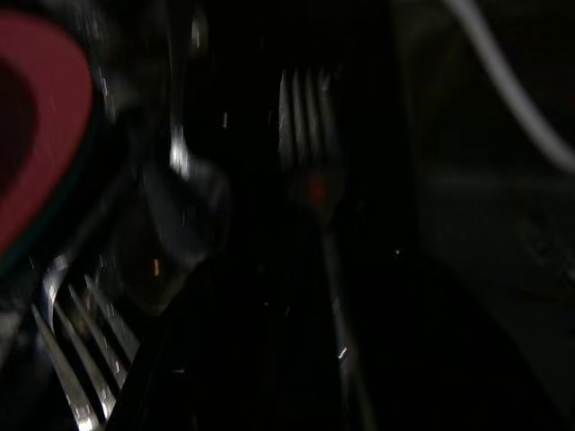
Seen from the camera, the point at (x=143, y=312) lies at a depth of 115 millimeters.
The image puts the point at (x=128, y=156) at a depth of 146 millimeters.
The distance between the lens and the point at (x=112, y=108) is 158 millimeters.
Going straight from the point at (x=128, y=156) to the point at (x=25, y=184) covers 38 millimeters.
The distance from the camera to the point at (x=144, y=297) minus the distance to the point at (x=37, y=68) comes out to -49 millimeters.
